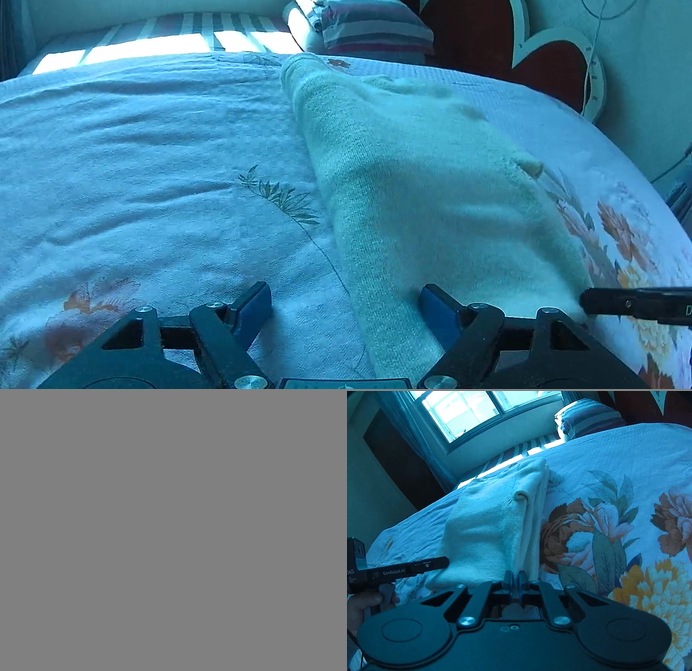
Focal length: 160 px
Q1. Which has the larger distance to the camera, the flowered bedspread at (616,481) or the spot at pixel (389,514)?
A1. The spot at pixel (389,514).

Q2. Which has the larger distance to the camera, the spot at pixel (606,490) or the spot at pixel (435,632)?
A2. The spot at pixel (606,490).

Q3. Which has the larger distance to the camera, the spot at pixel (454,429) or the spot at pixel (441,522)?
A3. The spot at pixel (454,429).

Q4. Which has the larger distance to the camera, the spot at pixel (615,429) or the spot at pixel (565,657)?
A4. The spot at pixel (615,429).

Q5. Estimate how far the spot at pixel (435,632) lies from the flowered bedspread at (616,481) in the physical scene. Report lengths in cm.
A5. 26.4 centimetres.

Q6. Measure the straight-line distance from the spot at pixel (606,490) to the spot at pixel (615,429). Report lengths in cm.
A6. 30.7 centimetres.

